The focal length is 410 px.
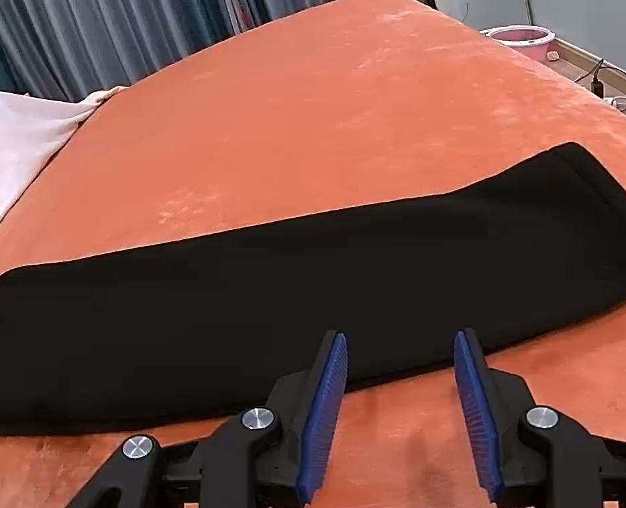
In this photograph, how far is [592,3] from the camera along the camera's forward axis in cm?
114.9

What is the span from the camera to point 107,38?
1807mm

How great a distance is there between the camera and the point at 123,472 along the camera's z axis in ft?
0.215

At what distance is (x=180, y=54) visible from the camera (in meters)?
1.881

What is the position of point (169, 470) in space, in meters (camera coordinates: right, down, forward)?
(-0.031, 0.043, 0.072)

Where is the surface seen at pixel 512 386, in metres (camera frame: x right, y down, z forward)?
(0.044, 0.031, 0.083)

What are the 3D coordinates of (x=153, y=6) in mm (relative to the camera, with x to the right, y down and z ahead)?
(-874, -1199, 1721)

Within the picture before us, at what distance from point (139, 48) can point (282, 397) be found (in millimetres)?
2266

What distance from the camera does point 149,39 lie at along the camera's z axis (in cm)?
182.2

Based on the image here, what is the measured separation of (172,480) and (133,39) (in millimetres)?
2291

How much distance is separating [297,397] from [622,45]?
1.720 metres

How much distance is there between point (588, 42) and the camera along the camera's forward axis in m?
1.293

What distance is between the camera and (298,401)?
0.088 meters

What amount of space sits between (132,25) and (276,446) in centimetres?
228.8

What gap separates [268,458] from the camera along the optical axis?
0.073m

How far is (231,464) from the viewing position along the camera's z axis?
0.068m
